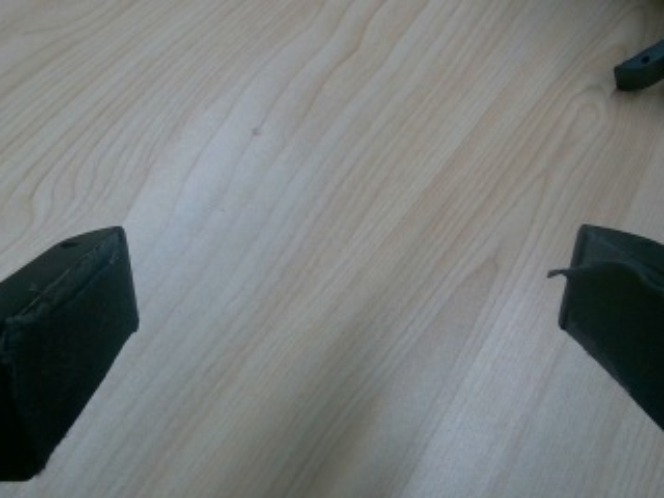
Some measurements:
From the camera, how far is the point at <582, 194>? (Unit: meters) Approximately 0.202 m
What's the range from the camera to the point at <175, 241>? (Unit: meters) Approximately 0.171 m
How far does the camera sit from the point at <154, 260>? (Unit: meters) Approximately 0.167 m
Estimate the camera's range to the point at <509, 59>. (Unit: meters) Approximately 0.232 m
Depth to the point at <137, 218>, please. (Unit: meters) Approximately 0.173 m
Which has the larger distance to the camera, the point at <185, 399> or the point at <662, 353>? The point at <185, 399>
How much distance lies between the point at <582, 194> and the point at <175, 241>, point to point? (Unit: meters) Approximately 0.174 m
